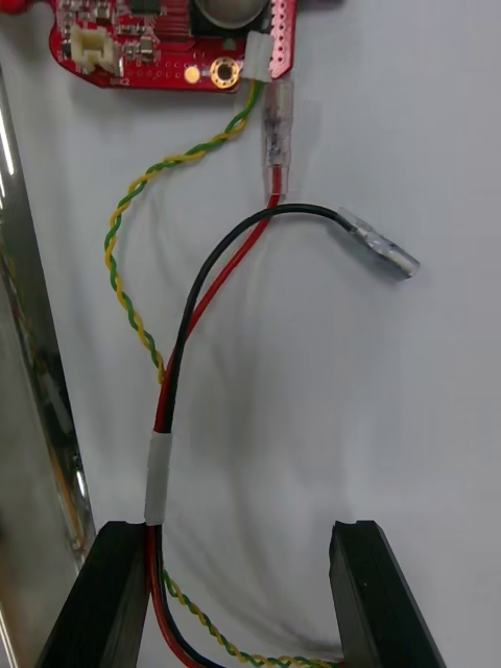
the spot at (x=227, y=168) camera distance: 9.8 centimeters.
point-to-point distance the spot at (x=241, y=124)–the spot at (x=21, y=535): 11.9 centimeters.
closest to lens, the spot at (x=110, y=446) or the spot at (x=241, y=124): The spot at (x=241, y=124).
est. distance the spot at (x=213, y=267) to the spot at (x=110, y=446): 6.1 centimeters.
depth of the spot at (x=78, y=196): 10.4 centimeters.
